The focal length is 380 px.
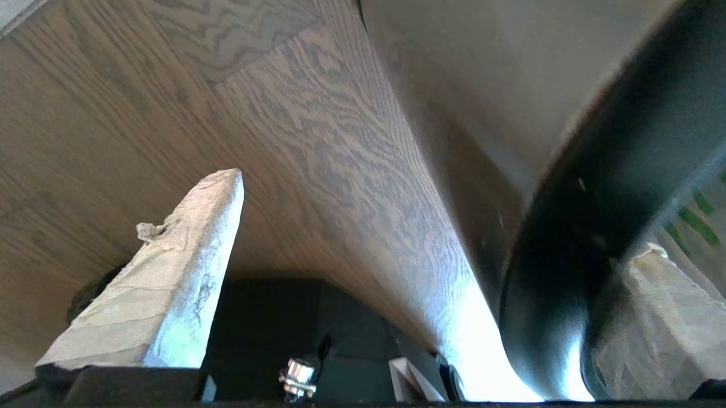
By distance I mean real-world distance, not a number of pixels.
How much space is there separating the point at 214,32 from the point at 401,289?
44.1cm

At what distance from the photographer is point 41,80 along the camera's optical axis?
1.230 feet

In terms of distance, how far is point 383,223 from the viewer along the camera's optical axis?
0.53 metres

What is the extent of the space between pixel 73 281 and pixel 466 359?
67.3 cm

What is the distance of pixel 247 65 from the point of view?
0.38 metres

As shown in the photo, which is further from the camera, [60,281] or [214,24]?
[60,281]

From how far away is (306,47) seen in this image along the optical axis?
1.230 feet

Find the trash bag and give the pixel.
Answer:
(698, 212)

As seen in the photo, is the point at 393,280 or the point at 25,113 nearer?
the point at 25,113

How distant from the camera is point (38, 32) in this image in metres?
0.35

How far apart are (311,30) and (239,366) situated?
13.13 inches

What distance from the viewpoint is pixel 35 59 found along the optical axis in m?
0.36

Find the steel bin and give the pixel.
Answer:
(482, 105)

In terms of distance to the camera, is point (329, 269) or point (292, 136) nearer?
point (292, 136)

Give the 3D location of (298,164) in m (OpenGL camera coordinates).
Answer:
(-0.077, 0.046, -0.459)

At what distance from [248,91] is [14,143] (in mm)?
266

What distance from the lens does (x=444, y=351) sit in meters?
0.72

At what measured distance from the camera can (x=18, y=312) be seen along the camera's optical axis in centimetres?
57.3

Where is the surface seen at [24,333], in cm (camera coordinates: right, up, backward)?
(-54.1, -20.7, -60.3)
